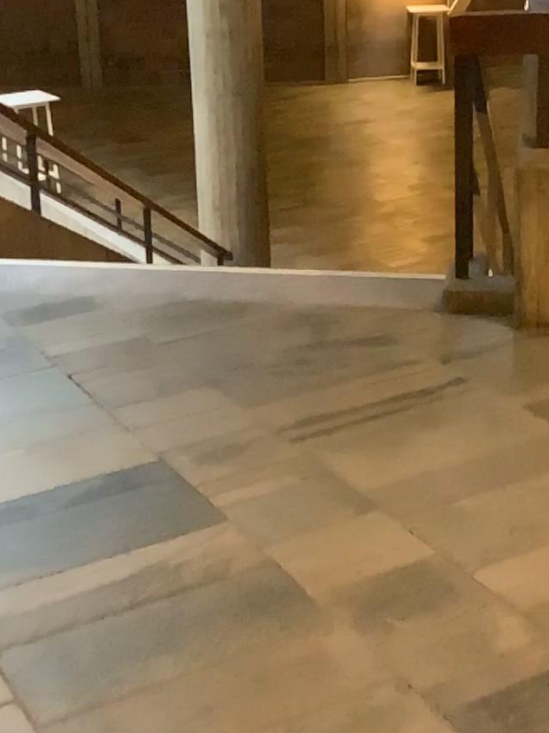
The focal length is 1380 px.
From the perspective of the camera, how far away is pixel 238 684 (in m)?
2.50

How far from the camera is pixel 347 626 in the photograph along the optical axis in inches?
105

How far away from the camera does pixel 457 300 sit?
4.36 metres

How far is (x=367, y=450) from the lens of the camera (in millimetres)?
3363

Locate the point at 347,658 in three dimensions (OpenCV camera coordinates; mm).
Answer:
(133, 523, 2568)

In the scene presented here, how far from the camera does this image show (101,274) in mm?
4661

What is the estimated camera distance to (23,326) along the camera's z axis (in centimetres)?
421

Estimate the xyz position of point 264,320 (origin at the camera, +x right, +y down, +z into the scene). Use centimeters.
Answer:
(-3, -14, 424)

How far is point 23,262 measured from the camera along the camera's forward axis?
4813 mm

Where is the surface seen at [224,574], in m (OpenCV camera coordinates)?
(-0.10, 0.42, 2.86)

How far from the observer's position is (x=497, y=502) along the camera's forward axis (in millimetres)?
3092

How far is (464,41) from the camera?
3.81m
